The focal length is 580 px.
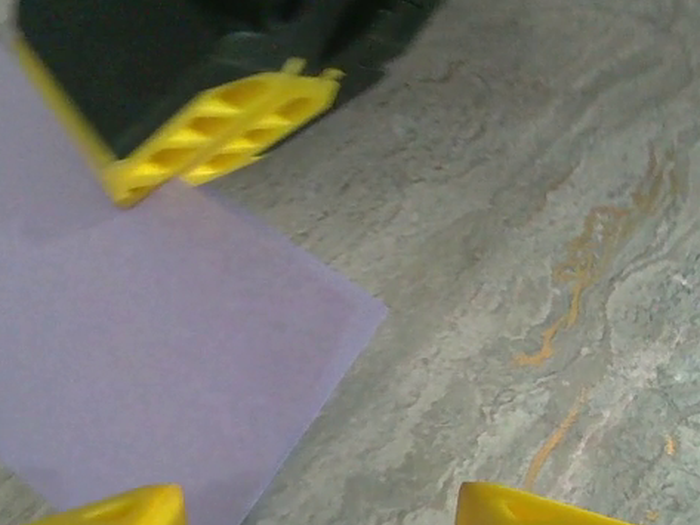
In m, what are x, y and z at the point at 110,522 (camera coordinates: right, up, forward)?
(-0.032, -0.035, 0.073)

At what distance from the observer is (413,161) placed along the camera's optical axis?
0.580 ft

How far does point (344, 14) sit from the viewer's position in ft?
0.332

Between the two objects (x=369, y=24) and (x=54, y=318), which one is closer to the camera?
(x=369, y=24)

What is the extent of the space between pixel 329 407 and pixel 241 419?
24mm

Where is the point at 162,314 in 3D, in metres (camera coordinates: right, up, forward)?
(-0.052, -0.014, 0.158)

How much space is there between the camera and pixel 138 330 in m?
0.158

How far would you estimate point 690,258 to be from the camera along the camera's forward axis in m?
0.170

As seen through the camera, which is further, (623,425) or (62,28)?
(623,425)

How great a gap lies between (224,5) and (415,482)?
0.407ft

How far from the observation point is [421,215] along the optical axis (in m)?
0.173

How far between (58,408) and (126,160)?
0.086 metres

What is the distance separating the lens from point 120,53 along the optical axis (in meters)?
0.098

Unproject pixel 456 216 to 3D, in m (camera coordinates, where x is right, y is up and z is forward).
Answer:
(0.031, 0.013, 0.173)

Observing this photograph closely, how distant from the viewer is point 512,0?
0.190 m

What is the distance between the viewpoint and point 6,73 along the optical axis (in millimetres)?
181

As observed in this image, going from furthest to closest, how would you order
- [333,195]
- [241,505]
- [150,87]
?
1. [333,195]
2. [241,505]
3. [150,87]

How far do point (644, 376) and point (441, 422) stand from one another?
2.25 inches

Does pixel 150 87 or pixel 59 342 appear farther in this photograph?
pixel 59 342

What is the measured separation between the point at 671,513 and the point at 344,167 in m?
0.130

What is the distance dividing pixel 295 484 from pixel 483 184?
0.101 metres

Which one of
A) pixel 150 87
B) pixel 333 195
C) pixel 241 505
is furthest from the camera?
pixel 333 195

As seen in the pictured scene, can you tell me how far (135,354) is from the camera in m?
0.157
